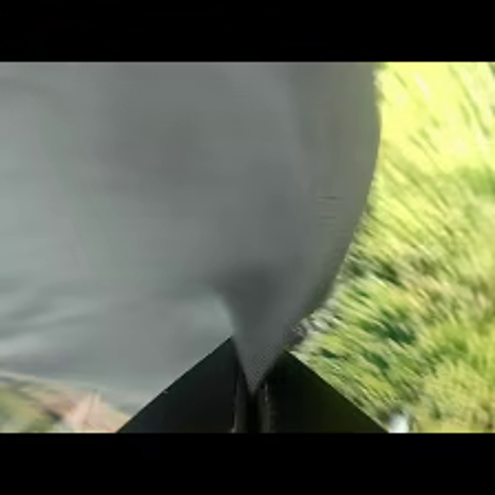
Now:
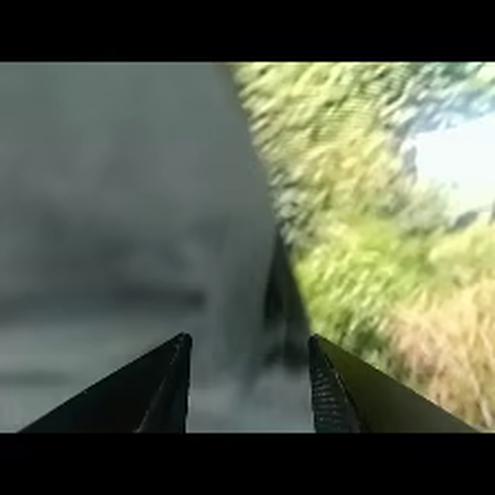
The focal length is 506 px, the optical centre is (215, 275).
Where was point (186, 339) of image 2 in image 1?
on the gripper
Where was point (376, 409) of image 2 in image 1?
on the gripper
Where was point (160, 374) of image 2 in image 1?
on the gripper
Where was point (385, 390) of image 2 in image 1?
on the gripper
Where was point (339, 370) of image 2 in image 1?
on the gripper
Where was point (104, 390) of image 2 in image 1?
on the gripper
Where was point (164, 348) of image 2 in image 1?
on the gripper
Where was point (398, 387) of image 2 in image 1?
on the gripper
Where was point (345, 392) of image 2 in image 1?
on the gripper
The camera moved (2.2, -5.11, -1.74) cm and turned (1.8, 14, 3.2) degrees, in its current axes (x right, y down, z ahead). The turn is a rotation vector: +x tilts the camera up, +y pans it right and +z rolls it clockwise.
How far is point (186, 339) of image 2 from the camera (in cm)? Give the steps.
Same point in image 1: it moves with the camera, so can't triangulate
Depth by eye ≈ 16.2 cm
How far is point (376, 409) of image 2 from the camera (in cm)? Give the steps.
Same point in image 1: it moves with the camera, so can't triangulate
Depth by eye ≈ 11.3 cm
